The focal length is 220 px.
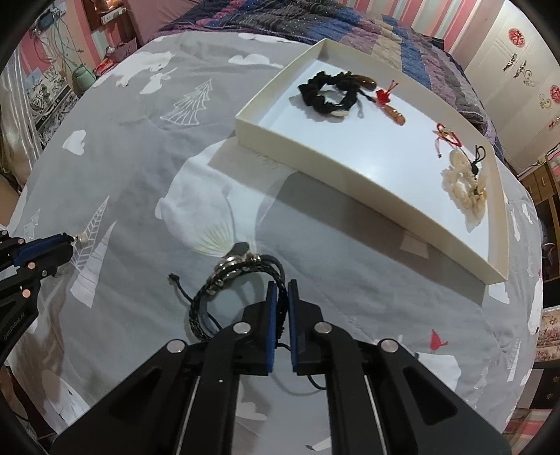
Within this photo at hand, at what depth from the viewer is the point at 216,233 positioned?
0.155 m

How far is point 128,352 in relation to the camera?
0.118m

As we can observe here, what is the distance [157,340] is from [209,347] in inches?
3.84

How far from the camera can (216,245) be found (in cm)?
15.3

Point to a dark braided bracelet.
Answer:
[224, 290]

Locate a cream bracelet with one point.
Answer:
(465, 182)

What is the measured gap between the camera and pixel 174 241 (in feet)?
0.492

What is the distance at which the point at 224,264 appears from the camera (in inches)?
5.74

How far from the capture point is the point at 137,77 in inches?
8.30

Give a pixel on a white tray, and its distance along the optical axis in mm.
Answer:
(350, 174), 148 mm

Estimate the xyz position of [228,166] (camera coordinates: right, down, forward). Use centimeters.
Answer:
(-4.4, -5.4, 17.3)

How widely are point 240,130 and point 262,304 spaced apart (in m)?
0.133

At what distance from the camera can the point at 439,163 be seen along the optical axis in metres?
0.206

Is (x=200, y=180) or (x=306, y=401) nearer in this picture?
(x=306, y=401)

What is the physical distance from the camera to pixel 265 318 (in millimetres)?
87

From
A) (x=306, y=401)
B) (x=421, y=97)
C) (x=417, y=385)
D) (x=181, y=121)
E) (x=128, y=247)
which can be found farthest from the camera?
(x=421, y=97)

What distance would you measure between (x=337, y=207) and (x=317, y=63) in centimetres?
23.4

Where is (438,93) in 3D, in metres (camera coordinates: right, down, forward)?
(0.741, -0.639, 0.650)

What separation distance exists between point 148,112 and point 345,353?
27.8 centimetres

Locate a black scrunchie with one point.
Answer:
[327, 93]

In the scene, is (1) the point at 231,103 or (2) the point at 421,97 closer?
(1) the point at 231,103
